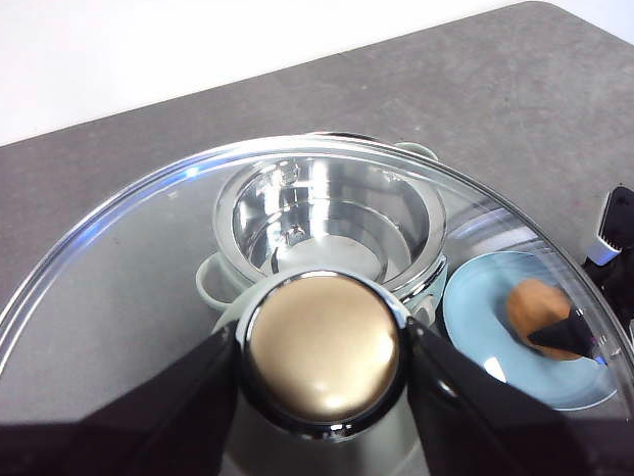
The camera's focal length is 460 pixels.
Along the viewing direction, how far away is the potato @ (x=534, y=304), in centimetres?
48.3 cm
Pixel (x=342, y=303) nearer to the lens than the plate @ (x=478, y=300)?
yes
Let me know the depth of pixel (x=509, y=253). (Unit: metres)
0.580 m
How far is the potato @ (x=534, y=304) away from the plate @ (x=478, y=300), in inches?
2.7 in
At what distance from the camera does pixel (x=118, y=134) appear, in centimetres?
76.9 cm
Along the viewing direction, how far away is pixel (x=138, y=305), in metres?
0.549 m
